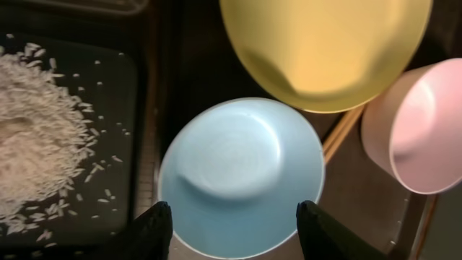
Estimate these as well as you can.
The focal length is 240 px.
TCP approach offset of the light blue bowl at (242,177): 0.10 m
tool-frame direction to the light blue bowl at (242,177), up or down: down
